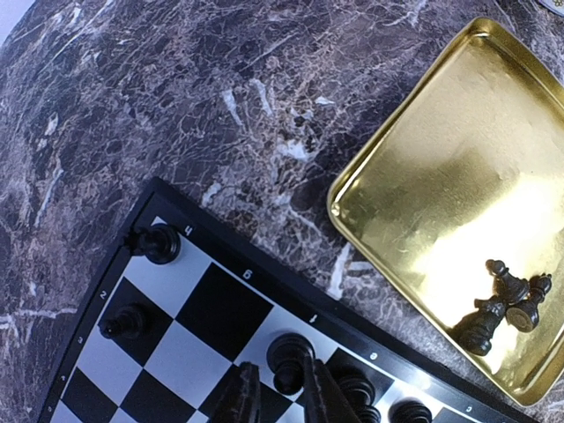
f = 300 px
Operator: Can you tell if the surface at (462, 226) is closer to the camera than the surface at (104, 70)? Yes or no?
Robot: Yes.
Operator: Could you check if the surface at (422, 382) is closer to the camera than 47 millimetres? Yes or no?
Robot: No.
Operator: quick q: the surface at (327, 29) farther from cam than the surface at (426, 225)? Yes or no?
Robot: Yes.
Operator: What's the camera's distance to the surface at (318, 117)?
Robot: About 145 millimetres.
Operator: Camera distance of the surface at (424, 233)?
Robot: About 131 millimetres.
